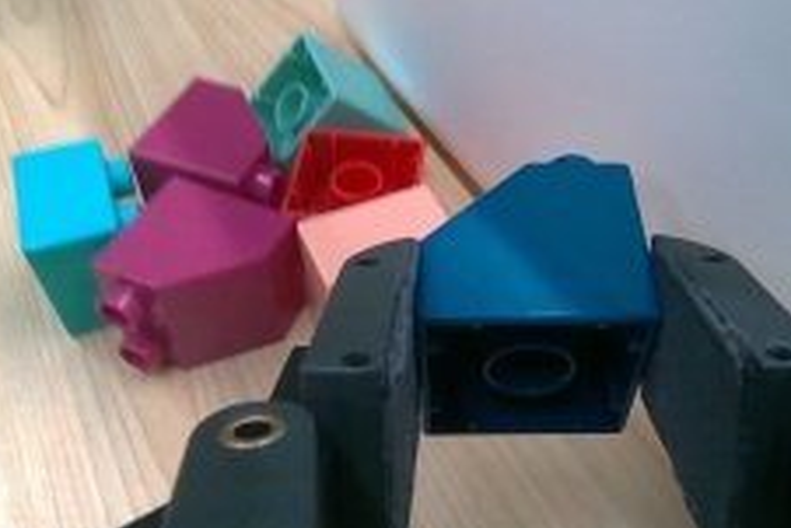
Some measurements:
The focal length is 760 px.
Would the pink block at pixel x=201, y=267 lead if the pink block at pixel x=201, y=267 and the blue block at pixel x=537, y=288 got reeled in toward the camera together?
no
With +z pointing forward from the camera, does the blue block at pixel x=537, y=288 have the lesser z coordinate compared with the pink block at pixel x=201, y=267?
yes
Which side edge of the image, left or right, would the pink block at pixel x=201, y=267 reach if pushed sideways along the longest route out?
right
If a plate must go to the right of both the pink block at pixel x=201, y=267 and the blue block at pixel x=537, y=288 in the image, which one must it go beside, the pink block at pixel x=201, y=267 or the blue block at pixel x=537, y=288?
the blue block
